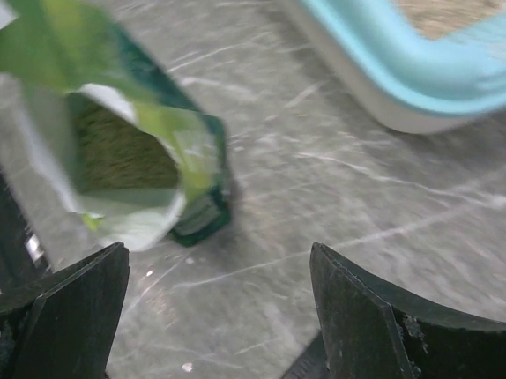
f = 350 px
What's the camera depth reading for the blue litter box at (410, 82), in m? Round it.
0.30 m
